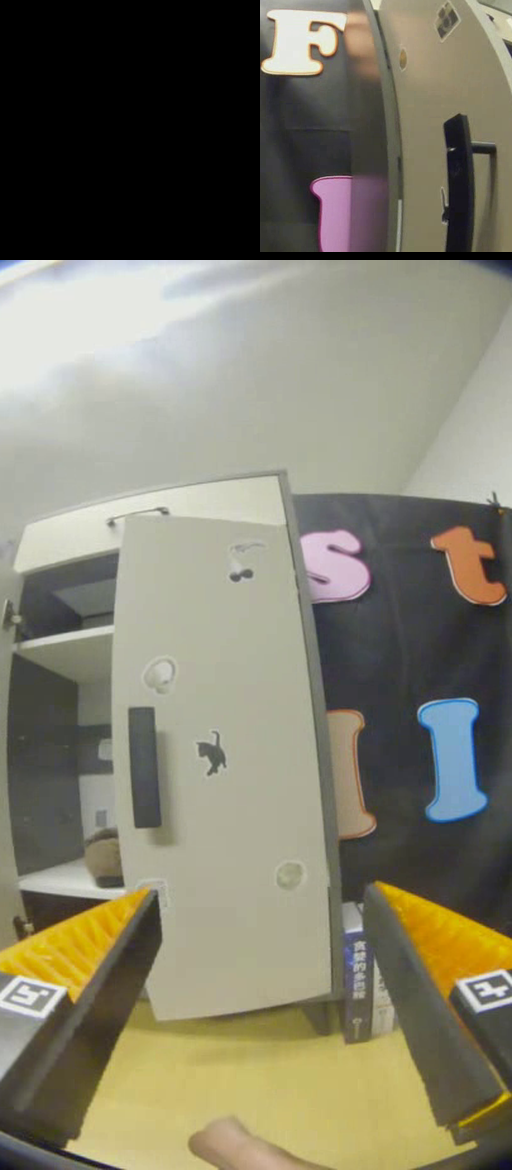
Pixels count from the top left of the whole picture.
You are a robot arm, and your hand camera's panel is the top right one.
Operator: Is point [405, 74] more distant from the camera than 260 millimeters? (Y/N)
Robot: Y
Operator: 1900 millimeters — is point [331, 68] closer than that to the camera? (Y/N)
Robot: Y
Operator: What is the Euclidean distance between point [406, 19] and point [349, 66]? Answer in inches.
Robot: roughly 14.6 inches
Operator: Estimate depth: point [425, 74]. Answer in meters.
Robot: roughly 0.329 meters
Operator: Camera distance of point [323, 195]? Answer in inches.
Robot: roughly 26.6 inches
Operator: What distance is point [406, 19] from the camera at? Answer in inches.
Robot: roughly 14.7 inches
